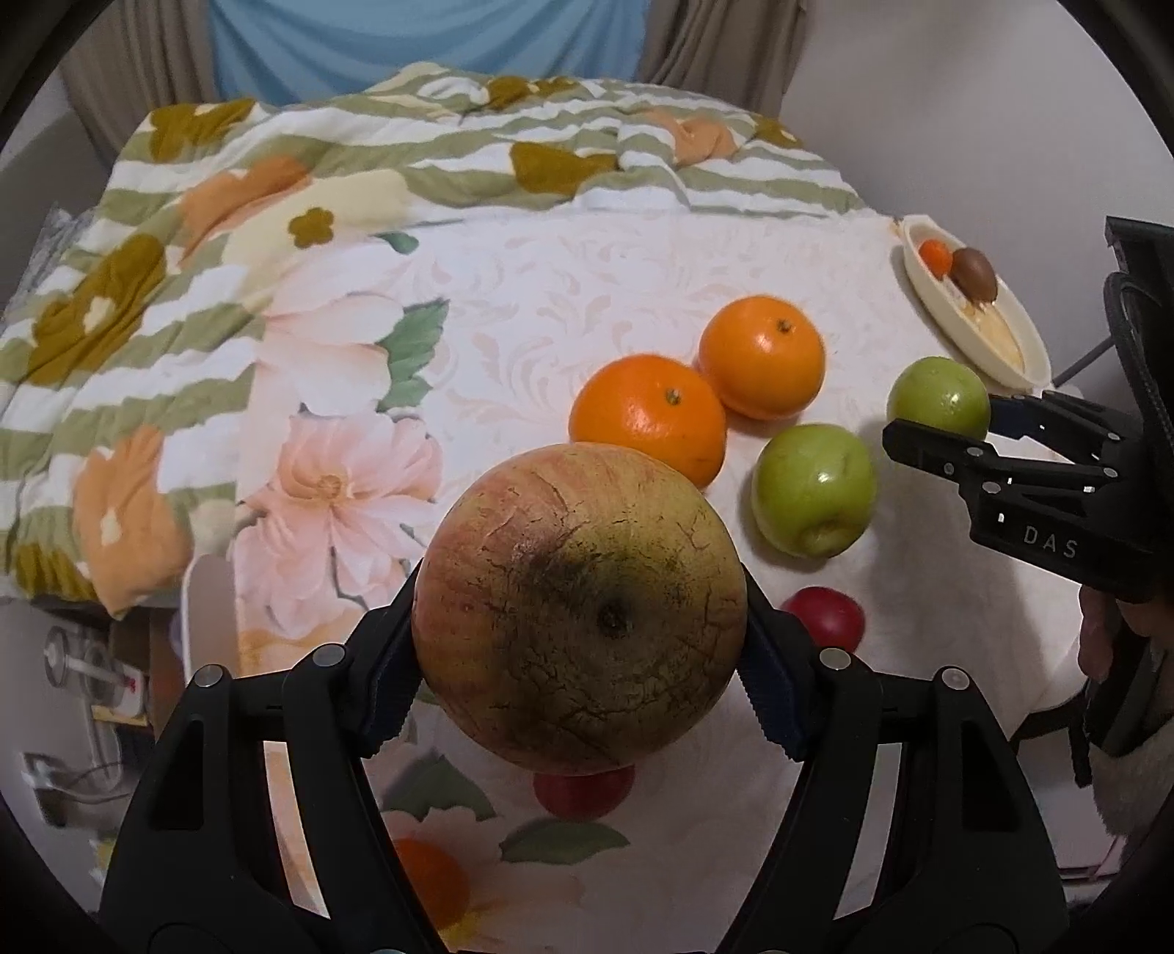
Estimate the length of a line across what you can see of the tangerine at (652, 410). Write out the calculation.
True span ~ 5.4 cm
Edges: (584, 385), (725, 438)
Apparent span = sqrt((725 - 584)**2 + (438 - 385)**2) = 151 px
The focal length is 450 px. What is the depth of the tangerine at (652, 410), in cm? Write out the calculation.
Depth = focal length * true span / apparent span = 450 * 5.4 / 151 = 16.1 cm
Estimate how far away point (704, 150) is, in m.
0.724
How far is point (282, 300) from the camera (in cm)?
20.4
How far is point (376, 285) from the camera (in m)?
0.218
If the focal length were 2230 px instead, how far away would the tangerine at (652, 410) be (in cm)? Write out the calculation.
Depth = focal length * true span / apparent span = 2230 * 5.4 / 151 = 79.7 cm
